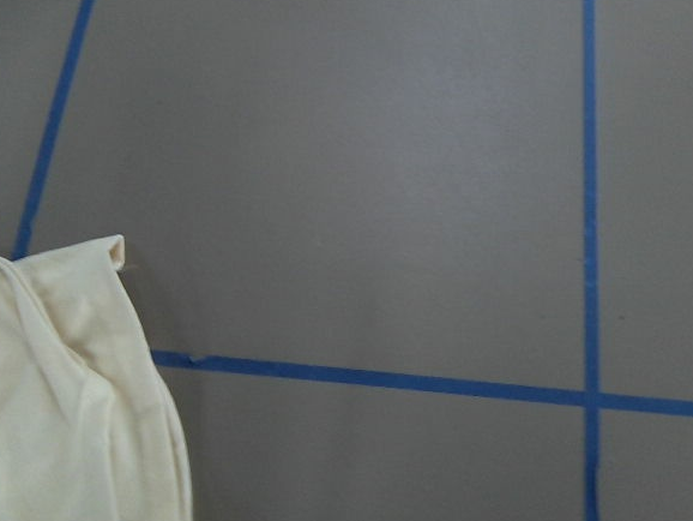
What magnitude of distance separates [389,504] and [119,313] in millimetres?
213

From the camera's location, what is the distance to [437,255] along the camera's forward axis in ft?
1.28

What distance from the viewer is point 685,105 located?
42.5cm

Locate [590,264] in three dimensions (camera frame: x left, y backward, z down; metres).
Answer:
(-0.172, -0.390, 0.003)

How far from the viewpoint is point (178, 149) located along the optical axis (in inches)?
15.91

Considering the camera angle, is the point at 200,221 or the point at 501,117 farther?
the point at 501,117

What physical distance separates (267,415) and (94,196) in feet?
0.65

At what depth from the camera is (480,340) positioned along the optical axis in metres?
0.38

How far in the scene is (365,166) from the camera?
40.5 centimetres

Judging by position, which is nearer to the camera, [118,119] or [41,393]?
[41,393]

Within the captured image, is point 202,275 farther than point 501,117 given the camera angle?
No

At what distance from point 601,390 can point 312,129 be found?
0.890 ft

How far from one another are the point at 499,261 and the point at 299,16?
0.25 meters

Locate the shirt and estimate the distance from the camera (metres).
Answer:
(47, 406), 0.351 metres

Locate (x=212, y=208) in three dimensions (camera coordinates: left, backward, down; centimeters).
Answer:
(9.5, -39.3, -3.7)

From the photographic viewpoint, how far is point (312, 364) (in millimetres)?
367

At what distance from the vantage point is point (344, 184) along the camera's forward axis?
1.316 feet

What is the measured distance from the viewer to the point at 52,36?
1.394 feet
